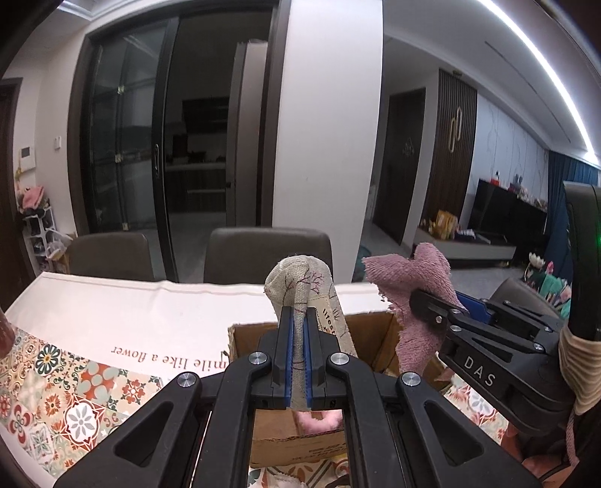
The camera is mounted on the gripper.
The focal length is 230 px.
### Looking at this photo, what's the depth of the spot at x=245, y=266? (Unit: millimetres) Digits only.
641

### How far from the camera would you say the spot at x=420, y=139 is? (Unit: millimetres) Digits only.
2237

### Is the spot at x=112, y=155 in front of the spot at x=362, y=339, as seen from the camera? (Y/N)
N

### which is deeper the spot at x=472, y=169 or the spot at x=363, y=358
spot at x=472, y=169

### How far into the scene is the spot at x=177, y=192, counting from the camera? (Unit: millimetres) Digits only.
2960

### How far is the spot at x=472, y=169 from the spot at x=362, y=339? (Unit: millimetres) Digits only.
2978

